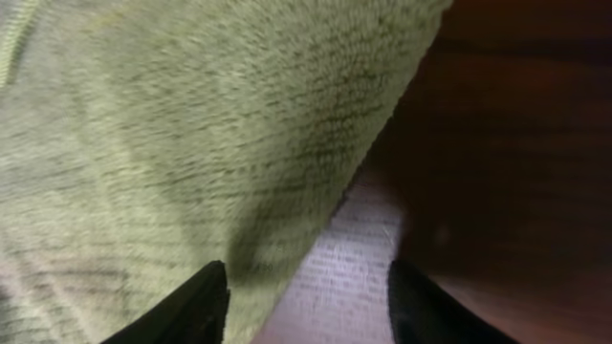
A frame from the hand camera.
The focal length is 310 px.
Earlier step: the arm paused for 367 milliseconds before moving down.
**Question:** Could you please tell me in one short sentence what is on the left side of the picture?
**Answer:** It is a piece of greenish cloth.

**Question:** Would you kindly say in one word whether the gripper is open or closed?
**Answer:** Open

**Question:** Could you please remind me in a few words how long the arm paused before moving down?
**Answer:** 367 milliseconds

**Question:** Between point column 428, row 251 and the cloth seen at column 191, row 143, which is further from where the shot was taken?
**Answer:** cloth seen at column 191, row 143

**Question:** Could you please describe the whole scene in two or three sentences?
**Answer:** A piece of greenish fabric covers the left side of the view, lying against a dark reddish-brown surface on the right. Two dark gripper fingertips reach in from the bottom edge. The image is somewhat blurry, with patches of brighter light towards the lower left.

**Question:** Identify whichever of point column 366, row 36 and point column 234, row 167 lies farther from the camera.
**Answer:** point column 234, row 167

